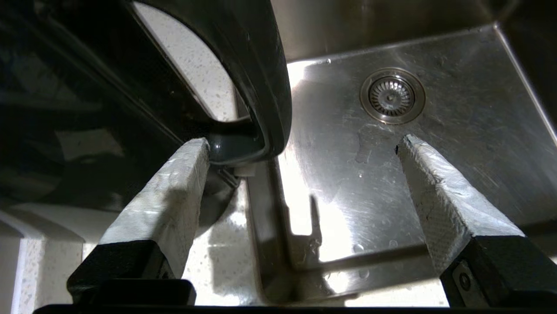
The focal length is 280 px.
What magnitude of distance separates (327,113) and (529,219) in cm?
37.2

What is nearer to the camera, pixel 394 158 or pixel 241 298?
pixel 241 298

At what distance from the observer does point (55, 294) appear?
227mm

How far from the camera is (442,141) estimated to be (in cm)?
49.8

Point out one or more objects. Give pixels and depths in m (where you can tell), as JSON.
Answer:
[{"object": "big loop handle", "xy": [261, 65]}, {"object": "counter", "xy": [218, 262], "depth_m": 0.253}]

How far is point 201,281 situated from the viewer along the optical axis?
24.9cm

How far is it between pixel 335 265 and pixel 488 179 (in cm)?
29.6

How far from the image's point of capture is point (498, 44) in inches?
20.51

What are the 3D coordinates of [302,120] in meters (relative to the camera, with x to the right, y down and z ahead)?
(0.042, -0.076, 0.531)

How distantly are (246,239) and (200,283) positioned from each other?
0.05 metres

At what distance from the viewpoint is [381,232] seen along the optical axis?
0.46m

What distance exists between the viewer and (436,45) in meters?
0.52

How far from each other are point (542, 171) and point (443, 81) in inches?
8.62

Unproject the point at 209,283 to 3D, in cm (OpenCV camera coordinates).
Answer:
(-6.2, 10.7, 24.8)

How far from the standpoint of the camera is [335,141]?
514 millimetres

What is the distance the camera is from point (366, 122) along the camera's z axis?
0.52m

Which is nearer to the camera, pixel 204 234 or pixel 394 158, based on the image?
pixel 204 234
